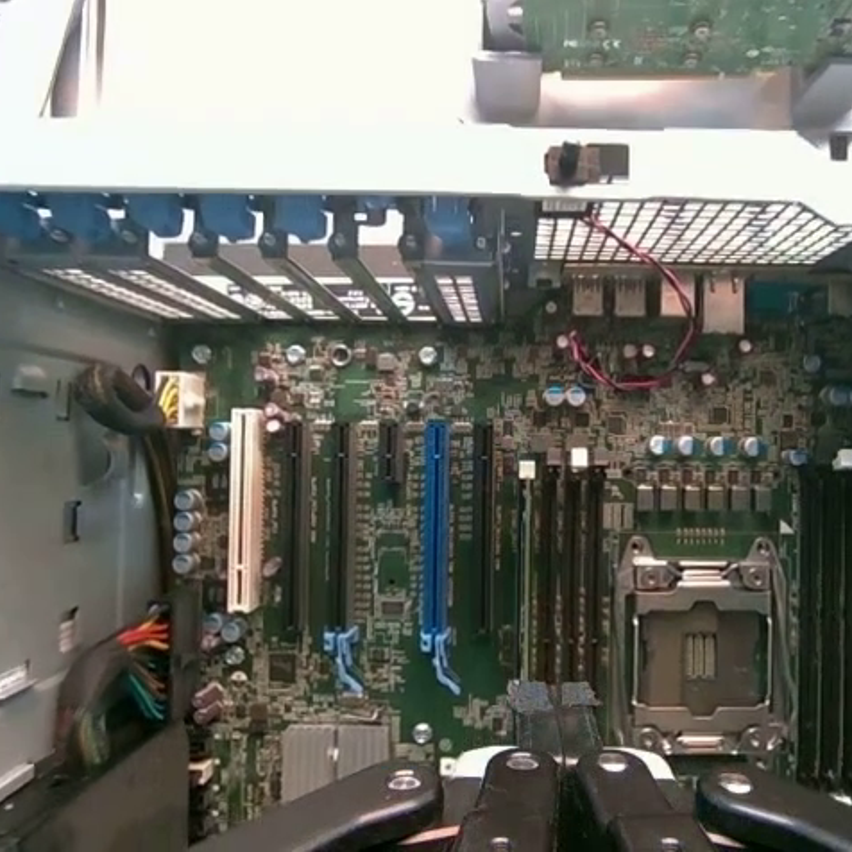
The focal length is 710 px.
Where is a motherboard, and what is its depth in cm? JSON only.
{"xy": [426, 519], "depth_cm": 30.4}
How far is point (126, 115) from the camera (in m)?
0.331
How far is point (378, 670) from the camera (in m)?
0.309
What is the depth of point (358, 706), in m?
0.307
